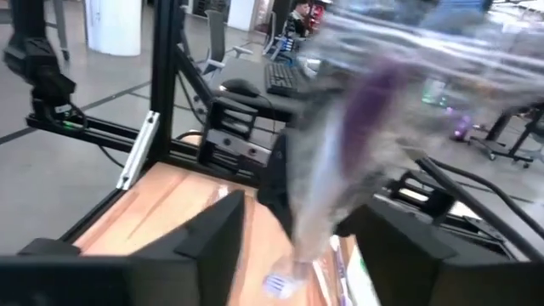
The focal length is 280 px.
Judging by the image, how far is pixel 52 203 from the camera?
4.947ft

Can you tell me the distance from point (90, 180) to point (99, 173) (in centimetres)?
8.6

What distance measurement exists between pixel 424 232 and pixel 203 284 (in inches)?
2.22

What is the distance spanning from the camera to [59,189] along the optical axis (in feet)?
5.30

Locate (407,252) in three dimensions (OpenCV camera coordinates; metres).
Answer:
(0.034, 0.025, 0.069)

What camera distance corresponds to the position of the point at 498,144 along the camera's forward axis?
3.96m

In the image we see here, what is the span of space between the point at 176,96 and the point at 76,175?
159.8 cm

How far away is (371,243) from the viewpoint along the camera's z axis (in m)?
0.09

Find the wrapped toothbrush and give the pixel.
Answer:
[340, 170]

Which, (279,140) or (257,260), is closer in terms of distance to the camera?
(279,140)

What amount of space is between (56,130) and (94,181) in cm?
138.5

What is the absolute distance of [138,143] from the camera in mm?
504

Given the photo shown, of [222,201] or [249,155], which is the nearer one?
[222,201]

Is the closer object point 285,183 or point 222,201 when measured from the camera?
point 222,201

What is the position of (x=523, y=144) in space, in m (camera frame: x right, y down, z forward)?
(3.815, -0.150, 4.155)

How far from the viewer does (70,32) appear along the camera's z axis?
4.08 metres

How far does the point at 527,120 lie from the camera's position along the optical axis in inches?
172.72

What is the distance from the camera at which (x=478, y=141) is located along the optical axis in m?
4.08
